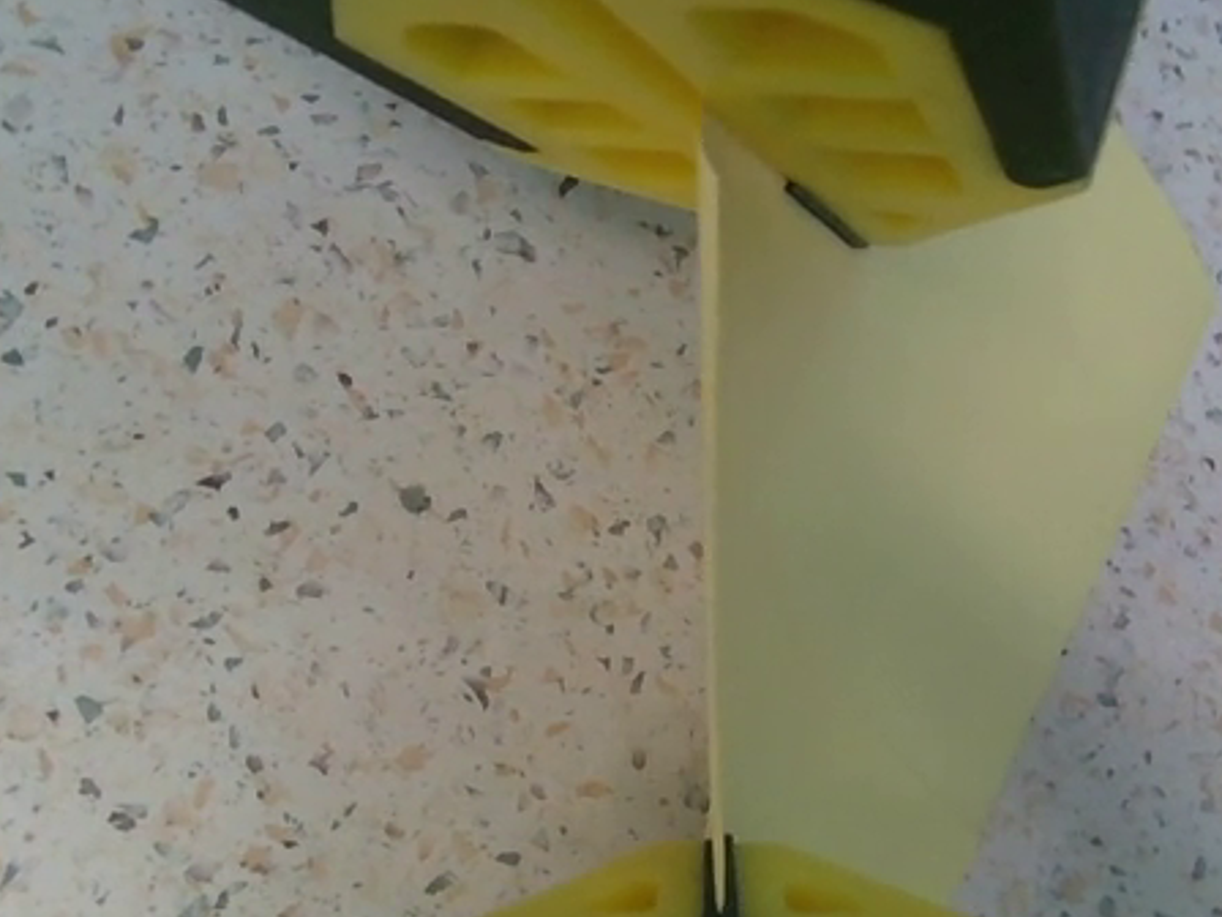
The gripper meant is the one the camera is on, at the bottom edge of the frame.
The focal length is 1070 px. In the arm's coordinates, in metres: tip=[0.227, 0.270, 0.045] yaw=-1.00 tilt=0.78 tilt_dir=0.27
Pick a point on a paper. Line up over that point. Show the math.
Paper: pixel (934, 416)
Going straight down, the gripper lands at: (631, 875)
Error right in the picture ≈ 0.041 m
Error up in the picture ≈ 0.060 m
Picture right, in the arm's axes = (cos(yaw), sin(yaw)) = (cos(-1.00), sin(-1.00)) = (0.540, -0.841)
Picture up, in the arm's axes = (-sin(yaw), cos(yaw)) = (0.841, 0.540)
Move = error right × picture right + error up × picture up = 0.041 × (0.540, -0.841) + 0.060 × (0.841, 0.540) = (0.073, -0.002) m
New position = tip + move = (0.227, 0.270) + (0.073, -0.002) = (0.300, 0.268) m
Distance to move = √(0.073² + (-0.002)²) = 0.073 m
Lined up before moving (within 0.02 m)? 0.073 ≥ 0.02, so no
